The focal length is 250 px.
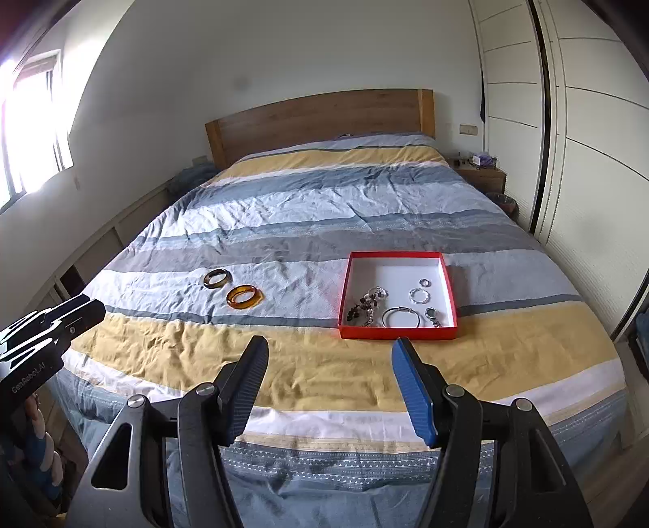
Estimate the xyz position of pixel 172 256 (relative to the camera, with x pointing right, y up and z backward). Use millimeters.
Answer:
(-569, 75, -774)

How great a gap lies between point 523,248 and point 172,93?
8.802 ft

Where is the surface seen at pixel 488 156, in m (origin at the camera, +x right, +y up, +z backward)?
(1.220, 0.925, -1.489)

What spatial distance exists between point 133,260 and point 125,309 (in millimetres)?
359

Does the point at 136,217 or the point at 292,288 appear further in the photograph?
the point at 136,217

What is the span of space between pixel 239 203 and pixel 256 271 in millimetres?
633

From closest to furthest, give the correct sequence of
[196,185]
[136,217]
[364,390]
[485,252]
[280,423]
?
[280,423] → [364,390] → [485,252] → [136,217] → [196,185]

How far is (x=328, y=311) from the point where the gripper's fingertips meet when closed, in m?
0.357

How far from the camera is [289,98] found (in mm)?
1570

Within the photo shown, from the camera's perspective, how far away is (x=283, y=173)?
1.392 m

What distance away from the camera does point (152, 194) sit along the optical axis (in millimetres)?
1639

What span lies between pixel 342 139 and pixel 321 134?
0.729 ft

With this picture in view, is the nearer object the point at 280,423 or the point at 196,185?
the point at 280,423

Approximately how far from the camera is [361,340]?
419 millimetres

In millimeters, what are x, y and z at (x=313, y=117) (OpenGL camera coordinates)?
(-130, 1213, -1635)

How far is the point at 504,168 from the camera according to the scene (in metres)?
1.428

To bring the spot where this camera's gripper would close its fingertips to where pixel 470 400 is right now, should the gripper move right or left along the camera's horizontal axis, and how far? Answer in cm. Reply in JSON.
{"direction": "right", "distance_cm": 4.6}

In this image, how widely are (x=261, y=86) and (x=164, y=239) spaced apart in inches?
58.42

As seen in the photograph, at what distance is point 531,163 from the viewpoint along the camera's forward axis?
1.077 m

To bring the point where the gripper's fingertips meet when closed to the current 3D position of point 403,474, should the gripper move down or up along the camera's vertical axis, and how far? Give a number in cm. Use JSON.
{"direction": "down", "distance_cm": 20.4}

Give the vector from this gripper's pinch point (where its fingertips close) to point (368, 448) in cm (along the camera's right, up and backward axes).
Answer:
(4.6, -17.8, -12.7)

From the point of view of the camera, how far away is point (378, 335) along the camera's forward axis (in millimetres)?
407

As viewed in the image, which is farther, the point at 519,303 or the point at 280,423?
the point at 519,303

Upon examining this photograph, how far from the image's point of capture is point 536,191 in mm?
1105

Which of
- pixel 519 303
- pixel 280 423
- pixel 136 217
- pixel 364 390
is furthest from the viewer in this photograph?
pixel 136 217

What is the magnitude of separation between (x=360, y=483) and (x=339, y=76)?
2.150 meters

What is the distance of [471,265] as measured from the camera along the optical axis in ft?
1.704
